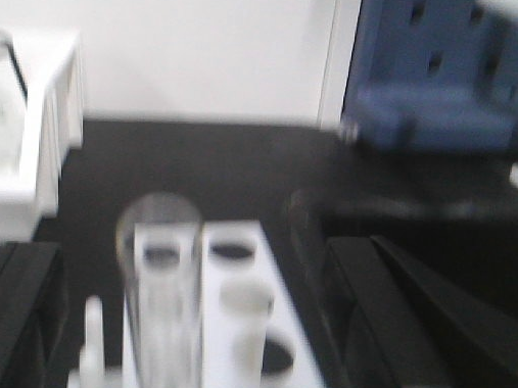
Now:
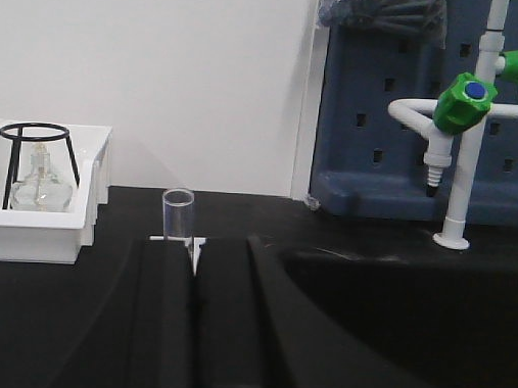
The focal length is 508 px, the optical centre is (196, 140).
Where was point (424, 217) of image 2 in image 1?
[497, 148]
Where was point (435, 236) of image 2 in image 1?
[513, 169]
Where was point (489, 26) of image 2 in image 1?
out of view
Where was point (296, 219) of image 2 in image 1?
[330, 153]
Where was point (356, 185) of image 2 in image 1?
[408, 106]
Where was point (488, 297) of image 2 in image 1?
out of view
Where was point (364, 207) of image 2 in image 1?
[421, 137]
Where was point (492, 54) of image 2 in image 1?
out of view
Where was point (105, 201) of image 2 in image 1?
[79, 144]
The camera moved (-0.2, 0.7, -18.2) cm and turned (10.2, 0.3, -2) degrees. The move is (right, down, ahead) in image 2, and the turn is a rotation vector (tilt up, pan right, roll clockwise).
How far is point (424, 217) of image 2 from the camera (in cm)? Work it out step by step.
In image 1: (497, 148)
Lens distortion: small
Corrected for the turn = (497, 148) rotated by (-10.2, -0.3, 2) degrees = (498, 250)
Shift in x = 498 - 424 = 74 px
Pixels from centre = 498 - 196 = 302 px
Depth = (focal length * move right - pixels from centre * move ahead) / shift = (508 * (-0.2) - 302 * (-18.2)) / 74 = (-101.6 - (-5496.4)) / 74 = 5394.8 / 74 = 72.9 cm
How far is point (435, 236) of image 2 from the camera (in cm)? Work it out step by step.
In image 1: (513, 169)
Lens distortion: small
Corrected for the turn = (513, 169) rotated by (-10.2, -0.3, 2) degrees = (515, 273)
Shift in x = 515 - 435 = 80 px
Pixels from centre = 515 - 196 = 319 px
Depth = (focal length * move right - pixels from centre * move ahead) / shift = (508 * (-0.2) - 319 * (-18.2)) / 80 = (-101.6 - (-5805.8)) / 80 = 5704.2 / 80 = 71.3 cm
